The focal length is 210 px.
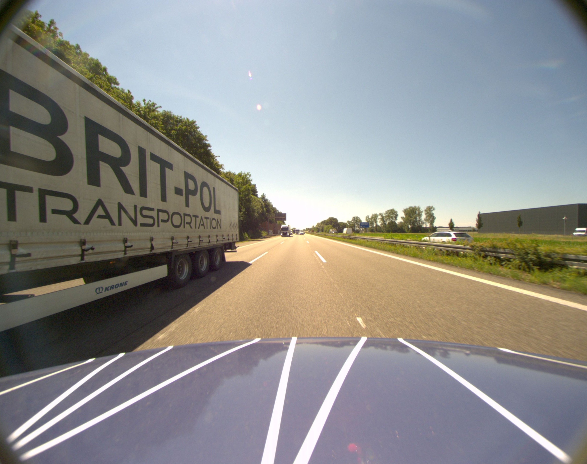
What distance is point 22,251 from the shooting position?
240cm

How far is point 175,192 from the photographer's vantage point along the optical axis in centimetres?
550

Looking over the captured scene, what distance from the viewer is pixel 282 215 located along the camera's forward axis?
252 feet

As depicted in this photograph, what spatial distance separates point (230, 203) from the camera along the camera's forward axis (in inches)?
403

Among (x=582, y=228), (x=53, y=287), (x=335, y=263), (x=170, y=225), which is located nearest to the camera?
(x=53, y=287)

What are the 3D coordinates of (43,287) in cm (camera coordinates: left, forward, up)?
(351, 288, -74)

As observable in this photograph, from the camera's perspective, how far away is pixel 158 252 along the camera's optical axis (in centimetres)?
482

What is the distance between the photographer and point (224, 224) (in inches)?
362

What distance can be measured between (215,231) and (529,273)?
11.2 metres

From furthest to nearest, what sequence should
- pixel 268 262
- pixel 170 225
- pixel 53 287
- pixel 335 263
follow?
pixel 268 262 → pixel 335 263 → pixel 170 225 → pixel 53 287

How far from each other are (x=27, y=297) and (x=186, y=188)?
3981 millimetres

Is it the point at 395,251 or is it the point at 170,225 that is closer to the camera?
the point at 170,225

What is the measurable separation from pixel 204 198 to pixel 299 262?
583 cm

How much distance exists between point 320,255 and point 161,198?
1061 centimetres

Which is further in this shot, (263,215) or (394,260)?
(263,215)

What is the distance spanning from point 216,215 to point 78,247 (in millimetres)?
5398

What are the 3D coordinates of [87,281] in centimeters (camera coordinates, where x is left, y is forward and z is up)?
(372, 371, -85)

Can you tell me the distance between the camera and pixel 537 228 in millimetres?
69694

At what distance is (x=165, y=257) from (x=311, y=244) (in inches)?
793

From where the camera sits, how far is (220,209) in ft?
28.7

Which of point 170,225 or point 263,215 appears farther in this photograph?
point 263,215

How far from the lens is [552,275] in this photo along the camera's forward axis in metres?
5.97

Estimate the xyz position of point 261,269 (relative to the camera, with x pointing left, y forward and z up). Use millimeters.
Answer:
(1456, 9176, -1565)
